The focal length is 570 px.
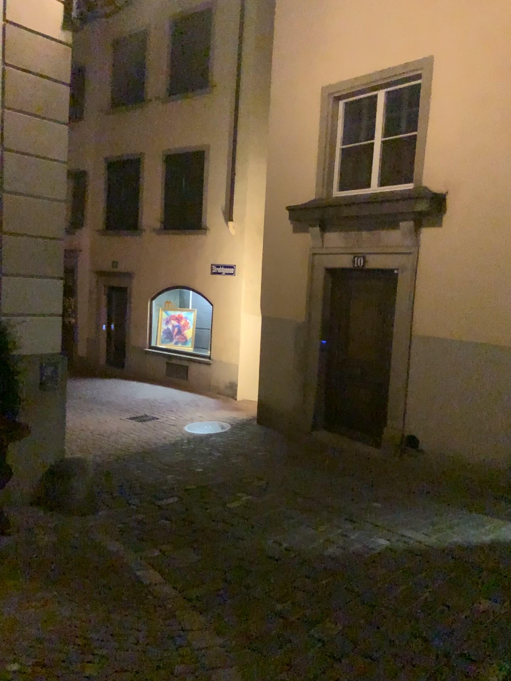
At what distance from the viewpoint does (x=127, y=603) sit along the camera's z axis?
3.19 m

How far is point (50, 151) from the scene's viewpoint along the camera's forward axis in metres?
4.58

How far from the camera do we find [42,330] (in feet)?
15.3

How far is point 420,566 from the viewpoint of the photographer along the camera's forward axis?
3.86 meters

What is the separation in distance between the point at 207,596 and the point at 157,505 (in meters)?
1.60

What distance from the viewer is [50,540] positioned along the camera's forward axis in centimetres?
396

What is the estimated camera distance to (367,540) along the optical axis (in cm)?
430

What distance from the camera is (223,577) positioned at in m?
3.63

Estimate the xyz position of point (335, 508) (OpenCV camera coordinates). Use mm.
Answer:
(712, 1542, 4988)

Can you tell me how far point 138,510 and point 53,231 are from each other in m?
2.42

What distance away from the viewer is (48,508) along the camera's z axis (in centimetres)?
462

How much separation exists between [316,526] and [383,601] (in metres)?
1.21

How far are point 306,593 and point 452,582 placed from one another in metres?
0.98

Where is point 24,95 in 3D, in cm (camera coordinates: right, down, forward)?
(-181, -186, 444)

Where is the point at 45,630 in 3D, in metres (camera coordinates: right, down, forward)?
(-1.04, 1.47, 2.81)

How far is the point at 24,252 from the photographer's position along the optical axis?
448 cm
